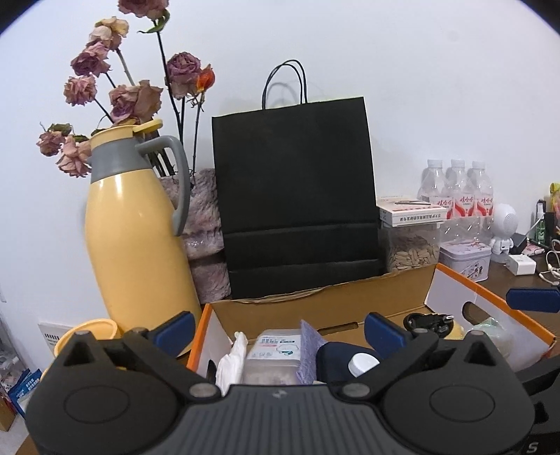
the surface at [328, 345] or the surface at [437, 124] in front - the surface at [328, 345]
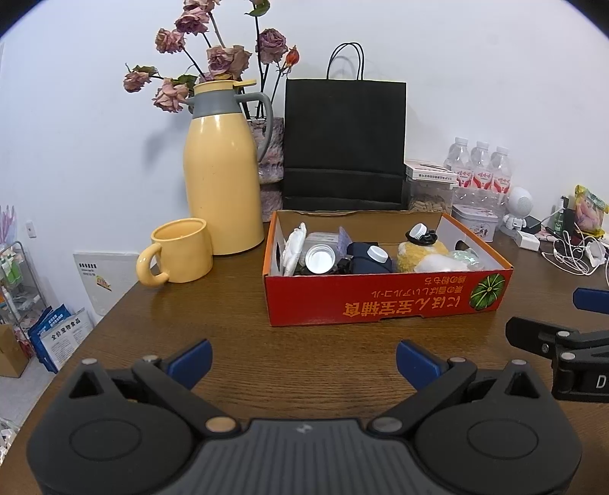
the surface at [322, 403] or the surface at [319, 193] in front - the surface at [322, 403]
